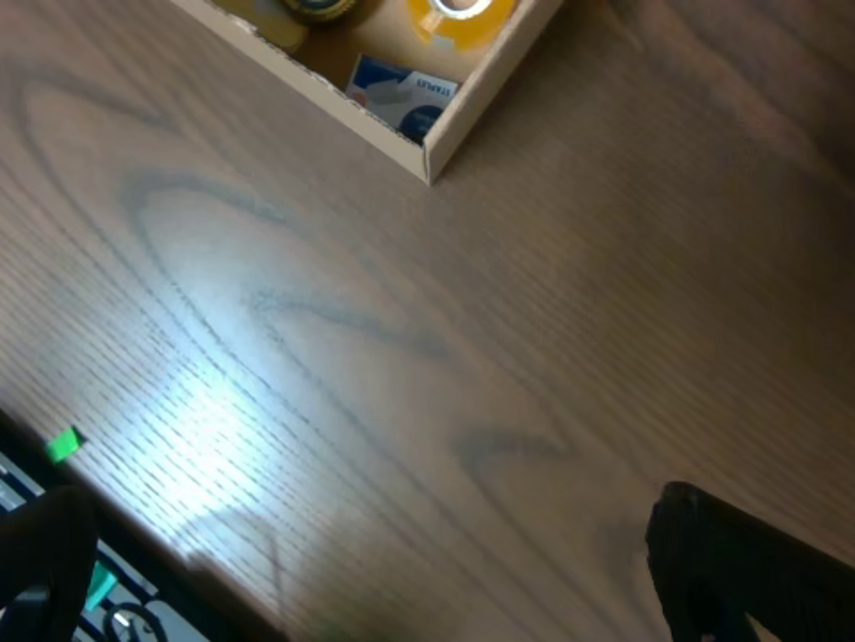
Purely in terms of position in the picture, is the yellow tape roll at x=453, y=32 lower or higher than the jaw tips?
Higher
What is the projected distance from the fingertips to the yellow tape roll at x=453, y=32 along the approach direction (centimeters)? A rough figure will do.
Approx. 24 cm
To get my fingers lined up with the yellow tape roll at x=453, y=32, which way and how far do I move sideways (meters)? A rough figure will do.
Right 0.04 m
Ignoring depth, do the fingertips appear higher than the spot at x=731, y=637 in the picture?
Yes
